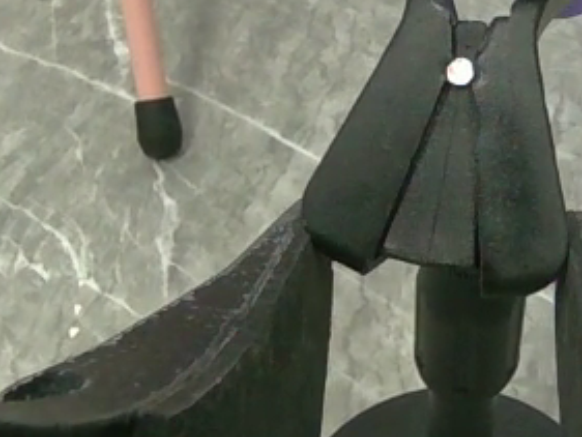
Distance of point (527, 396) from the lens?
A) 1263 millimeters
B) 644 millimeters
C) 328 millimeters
C)
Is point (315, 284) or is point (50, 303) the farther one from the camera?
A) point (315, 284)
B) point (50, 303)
B)
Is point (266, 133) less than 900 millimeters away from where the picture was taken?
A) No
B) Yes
B)
